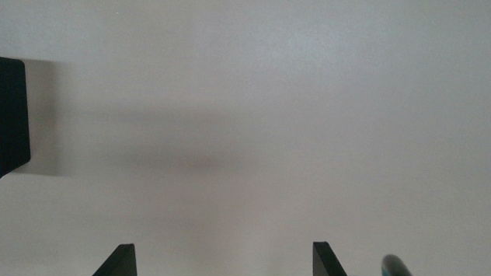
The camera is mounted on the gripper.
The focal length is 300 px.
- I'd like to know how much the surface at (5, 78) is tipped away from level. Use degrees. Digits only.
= 82
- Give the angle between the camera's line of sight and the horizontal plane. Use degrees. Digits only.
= 78
